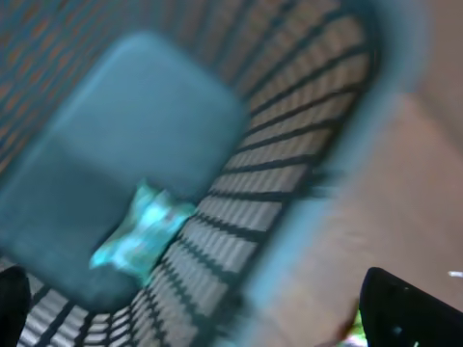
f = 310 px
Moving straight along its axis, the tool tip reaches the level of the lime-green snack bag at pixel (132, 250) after 24.0 centimeters.
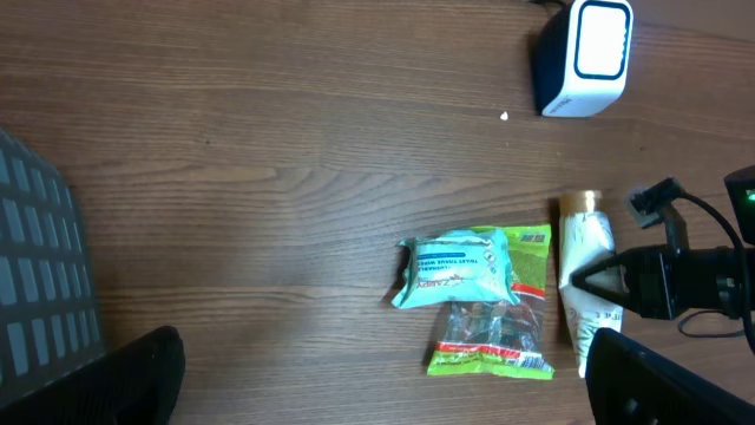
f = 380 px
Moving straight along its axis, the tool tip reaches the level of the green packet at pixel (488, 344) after 23.4 centimeters.
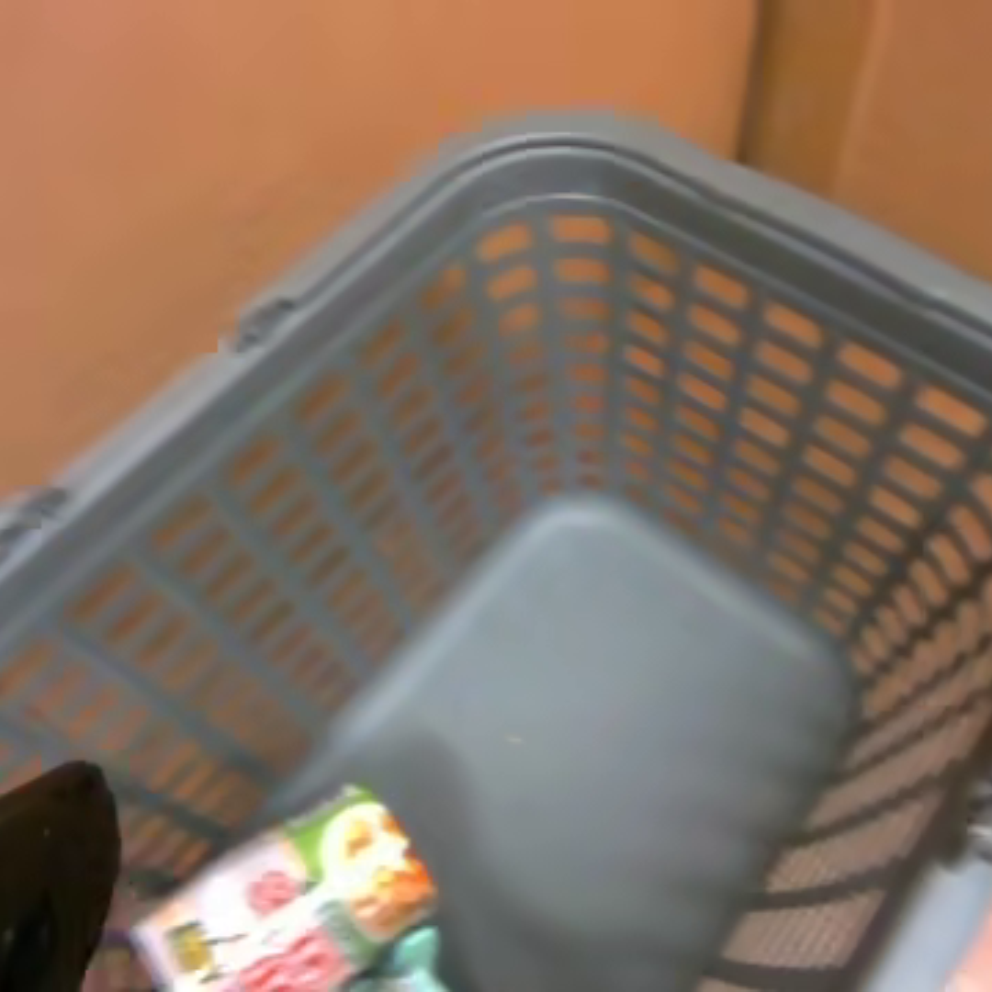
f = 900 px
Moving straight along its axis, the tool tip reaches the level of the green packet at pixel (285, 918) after 19.4 centimeters.
